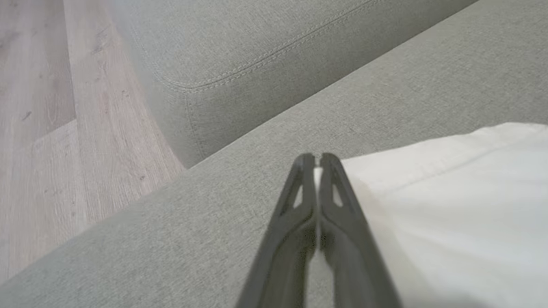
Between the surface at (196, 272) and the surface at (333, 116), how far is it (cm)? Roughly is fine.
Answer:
14
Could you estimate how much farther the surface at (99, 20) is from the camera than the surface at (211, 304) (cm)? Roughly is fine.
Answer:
115
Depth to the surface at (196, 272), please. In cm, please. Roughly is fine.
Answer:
20
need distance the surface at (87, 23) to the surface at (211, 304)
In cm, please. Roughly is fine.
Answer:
147
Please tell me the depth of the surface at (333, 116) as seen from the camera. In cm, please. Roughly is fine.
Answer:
25
